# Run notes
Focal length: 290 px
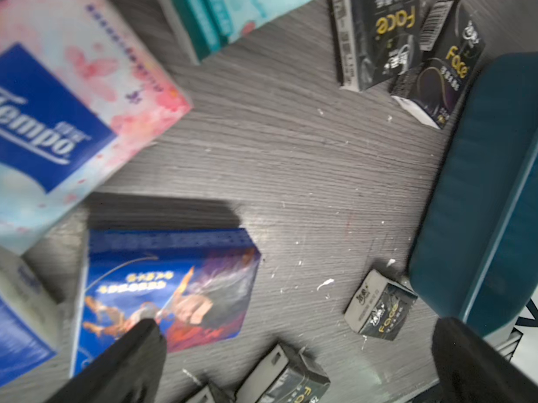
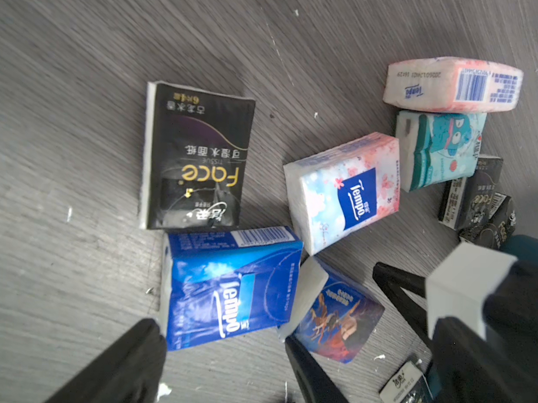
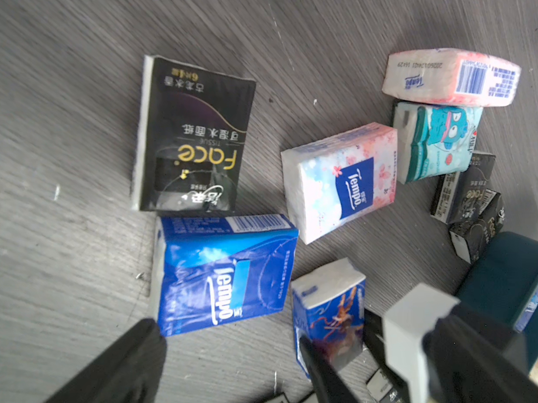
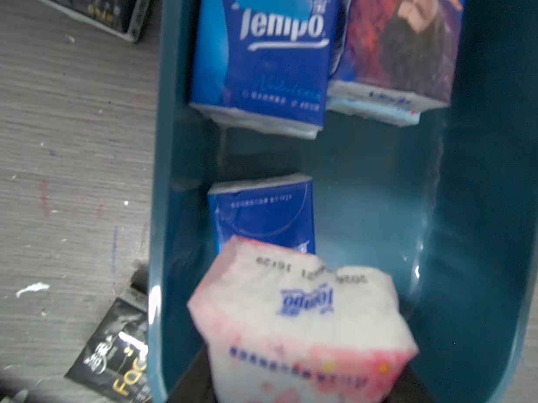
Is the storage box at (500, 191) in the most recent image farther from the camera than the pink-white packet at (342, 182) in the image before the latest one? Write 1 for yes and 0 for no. 0
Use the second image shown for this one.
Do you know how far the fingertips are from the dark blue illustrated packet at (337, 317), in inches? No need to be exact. ~4 inches
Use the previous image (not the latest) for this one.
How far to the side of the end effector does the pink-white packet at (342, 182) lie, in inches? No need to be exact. Right by 1 inch
